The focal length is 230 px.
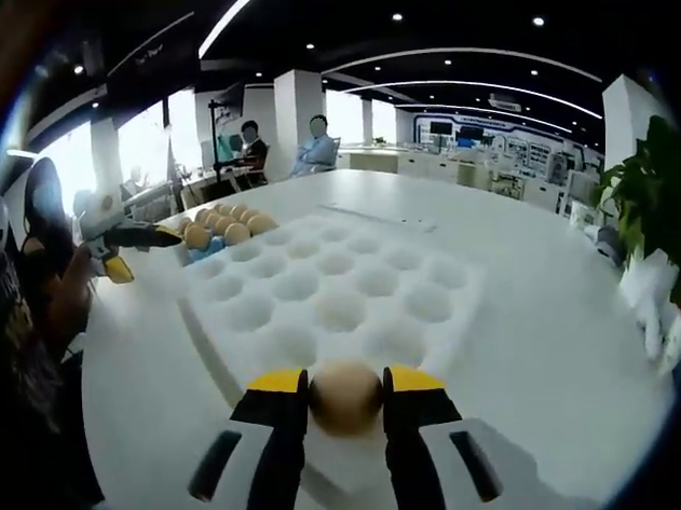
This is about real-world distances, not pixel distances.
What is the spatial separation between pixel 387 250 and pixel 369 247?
0.075 ft

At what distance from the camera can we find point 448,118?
5.897 metres

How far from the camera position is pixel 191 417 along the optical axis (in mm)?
110

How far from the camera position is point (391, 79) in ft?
14.676

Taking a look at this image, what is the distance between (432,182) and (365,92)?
6.899 meters

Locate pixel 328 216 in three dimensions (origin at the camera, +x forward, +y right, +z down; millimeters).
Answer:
(482, -25, -83)

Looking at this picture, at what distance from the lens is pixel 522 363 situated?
0.134m

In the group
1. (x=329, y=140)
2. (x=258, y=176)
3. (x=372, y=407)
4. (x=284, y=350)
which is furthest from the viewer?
(x=258, y=176)

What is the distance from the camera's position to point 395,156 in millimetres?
3063

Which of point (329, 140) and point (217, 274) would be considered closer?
point (217, 274)

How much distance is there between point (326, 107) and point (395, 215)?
240.68 inches

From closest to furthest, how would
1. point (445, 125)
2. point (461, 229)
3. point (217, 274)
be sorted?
point (217, 274)
point (461, 229)
point (445, 125)

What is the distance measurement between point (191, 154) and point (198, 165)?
28.2 cm

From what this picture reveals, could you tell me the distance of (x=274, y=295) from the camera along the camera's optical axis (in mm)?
199

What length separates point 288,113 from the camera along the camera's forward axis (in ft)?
12.539

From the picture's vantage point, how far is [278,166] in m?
4.548

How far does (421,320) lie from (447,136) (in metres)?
6.259

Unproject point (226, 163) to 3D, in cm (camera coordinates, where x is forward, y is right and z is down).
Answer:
(170.9, -100.7, -81.5)

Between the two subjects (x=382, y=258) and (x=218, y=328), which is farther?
(x=382, y=258)

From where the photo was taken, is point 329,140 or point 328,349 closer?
point 328,349

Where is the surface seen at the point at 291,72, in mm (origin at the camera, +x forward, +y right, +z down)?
(3340, -971, -3605)

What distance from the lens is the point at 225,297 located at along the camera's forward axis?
0.199 m

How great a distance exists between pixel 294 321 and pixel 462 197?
0.666 m
